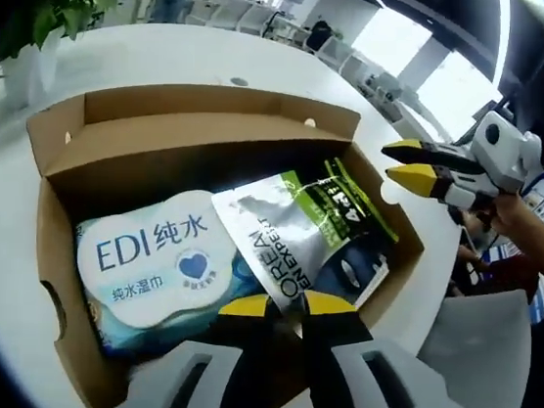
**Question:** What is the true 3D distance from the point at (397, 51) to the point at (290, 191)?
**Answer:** 5.74 m

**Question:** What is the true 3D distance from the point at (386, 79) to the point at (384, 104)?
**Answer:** 0.58 m

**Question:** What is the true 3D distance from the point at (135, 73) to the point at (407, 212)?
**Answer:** 0.63 m

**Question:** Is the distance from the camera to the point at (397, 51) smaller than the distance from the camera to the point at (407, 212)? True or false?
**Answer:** false

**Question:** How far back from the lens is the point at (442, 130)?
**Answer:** 3.19 m

